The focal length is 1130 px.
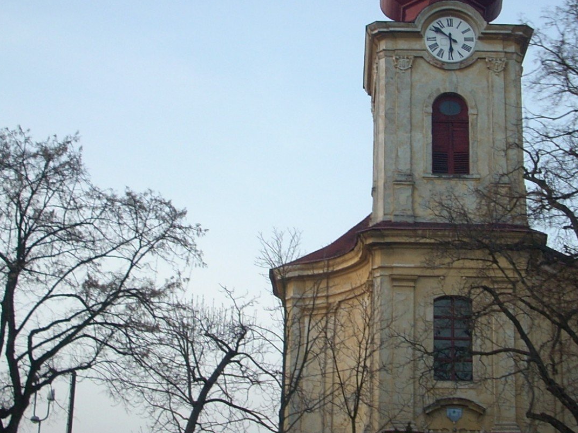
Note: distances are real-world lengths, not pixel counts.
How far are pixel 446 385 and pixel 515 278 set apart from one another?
15.7 feet

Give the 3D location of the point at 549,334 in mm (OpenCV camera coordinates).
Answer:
(6673, 3031, 28726)

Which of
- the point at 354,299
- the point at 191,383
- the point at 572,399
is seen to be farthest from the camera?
the point at 354,299

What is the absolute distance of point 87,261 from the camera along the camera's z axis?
81.5 feet

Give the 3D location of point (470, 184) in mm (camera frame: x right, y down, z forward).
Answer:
(5206, -922, 32069)

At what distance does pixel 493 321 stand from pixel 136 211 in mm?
10409

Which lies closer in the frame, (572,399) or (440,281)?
(572,399)

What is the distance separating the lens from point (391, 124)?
32688 mm

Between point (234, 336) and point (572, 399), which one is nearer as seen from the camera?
point (572, 399)

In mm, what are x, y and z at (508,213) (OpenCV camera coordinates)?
(3830, -43, 19566)

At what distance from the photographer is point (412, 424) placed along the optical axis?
29055 millimetres

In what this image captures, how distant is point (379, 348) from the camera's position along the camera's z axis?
2819cm

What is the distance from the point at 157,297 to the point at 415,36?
1302cm

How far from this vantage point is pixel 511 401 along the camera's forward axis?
29500 mm

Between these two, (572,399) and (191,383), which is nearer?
(572,399)

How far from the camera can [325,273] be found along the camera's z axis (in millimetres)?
34100

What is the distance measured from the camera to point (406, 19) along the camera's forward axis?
35.3 m

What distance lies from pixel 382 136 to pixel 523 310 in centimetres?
1099

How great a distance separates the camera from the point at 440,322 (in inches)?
1213

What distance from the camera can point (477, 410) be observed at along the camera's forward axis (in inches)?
1157

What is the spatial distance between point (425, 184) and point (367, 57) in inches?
235

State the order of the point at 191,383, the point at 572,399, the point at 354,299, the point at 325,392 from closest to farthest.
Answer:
the point at 572,399, the point at 191,383, the point at 325,392, the point at 354,299

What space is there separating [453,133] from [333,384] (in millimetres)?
9277
